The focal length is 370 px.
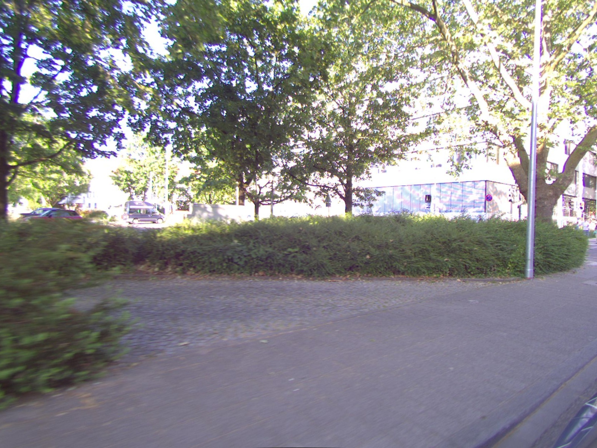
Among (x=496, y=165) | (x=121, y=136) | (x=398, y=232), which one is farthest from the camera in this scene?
(x=496, y=165)

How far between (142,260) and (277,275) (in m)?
3.51

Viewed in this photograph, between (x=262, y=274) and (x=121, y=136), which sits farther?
(x=121, y=136)

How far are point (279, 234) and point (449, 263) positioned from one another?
421 cm

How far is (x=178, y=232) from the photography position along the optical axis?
28.0 ft

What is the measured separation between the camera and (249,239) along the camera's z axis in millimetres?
9156

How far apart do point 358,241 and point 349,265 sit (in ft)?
2.66

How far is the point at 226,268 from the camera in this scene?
863cm

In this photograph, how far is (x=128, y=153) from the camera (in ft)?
262

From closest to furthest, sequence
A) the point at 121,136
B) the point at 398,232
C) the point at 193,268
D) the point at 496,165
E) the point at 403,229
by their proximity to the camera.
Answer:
the point at 193,268, the point at 403,229, the point at 398,232, the point at 121,136, the point at 496,165

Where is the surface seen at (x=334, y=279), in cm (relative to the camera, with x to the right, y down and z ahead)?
(82, 124, 857)

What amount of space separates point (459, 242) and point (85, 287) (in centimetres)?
828

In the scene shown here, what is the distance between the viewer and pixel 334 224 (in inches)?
407

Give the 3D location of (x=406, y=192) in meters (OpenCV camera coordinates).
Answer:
(12.72, -3.61, 43.56)

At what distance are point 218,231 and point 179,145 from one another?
1047cm

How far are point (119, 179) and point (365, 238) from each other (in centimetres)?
8024

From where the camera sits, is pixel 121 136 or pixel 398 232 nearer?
pixel 398 232

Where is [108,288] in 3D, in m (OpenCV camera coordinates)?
(-3.64, 1.18, 7.11)

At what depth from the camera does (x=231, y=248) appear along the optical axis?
857cm

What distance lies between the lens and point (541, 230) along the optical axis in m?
11.2

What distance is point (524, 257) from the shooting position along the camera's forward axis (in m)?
9.55

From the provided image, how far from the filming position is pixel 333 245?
9418 millimetres
